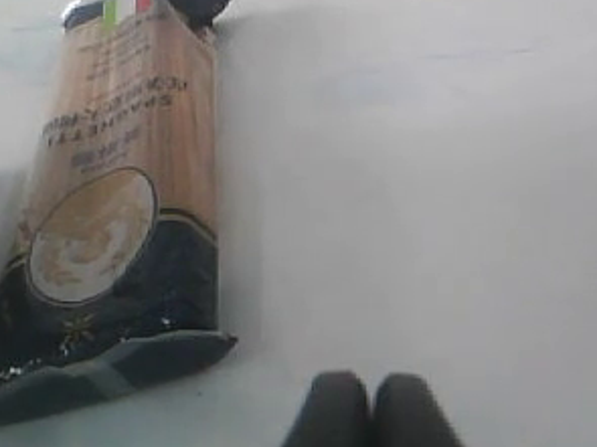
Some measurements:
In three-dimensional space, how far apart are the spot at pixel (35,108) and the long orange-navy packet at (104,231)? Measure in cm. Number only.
17.6
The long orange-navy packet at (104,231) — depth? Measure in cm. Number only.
38.5
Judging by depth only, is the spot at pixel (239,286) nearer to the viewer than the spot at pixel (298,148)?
yes
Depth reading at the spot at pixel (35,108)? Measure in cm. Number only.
53.5
